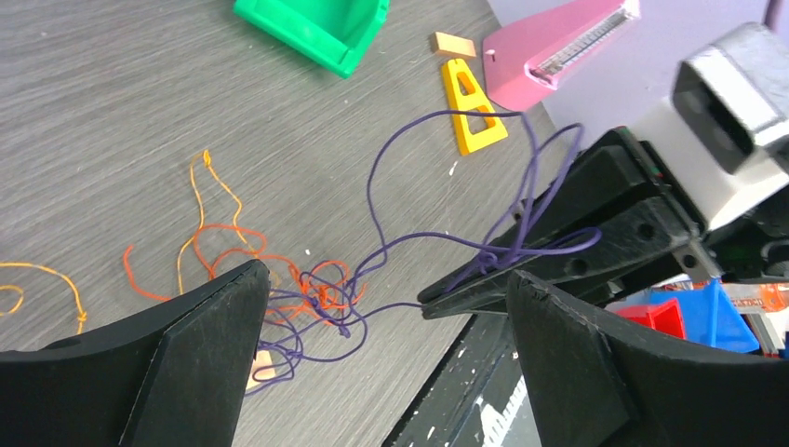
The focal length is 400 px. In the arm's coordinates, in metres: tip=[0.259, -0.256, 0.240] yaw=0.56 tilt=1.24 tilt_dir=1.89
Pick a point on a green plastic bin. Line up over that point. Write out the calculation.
Green plastic bin: at (305, 28)
Going straight down, the gripper lands at: (227, 311)
Error right in the picture ≈ 0.028 m
Error up in the picture ≈ 0.259 m
Picture right, in the arm's axes = (cos(yaw), sin(yaw)) = (cos(0.56), sin(0.56)) = (0.847, 0.531)
Picture up, in the arm's axes = (-sin(yaw), cos(yaw)) = (-0.531, 0.847)
Move = error right × picture right + error up × picture up = 0.028 × (0.847, 0.531) + 0.259 × (-0.531, 0.847) = (-0.114, 0.234) m
Goal = tip + move = (0.259, -0.256) + (-0.114, 0.234) = (0.145, -0.022) m
Distance to move = √((-0.114)² + 0.234²) = 0.260 m
Lined up before the move (within 0.02 m)? 0.260 ≥ 0.02, so no
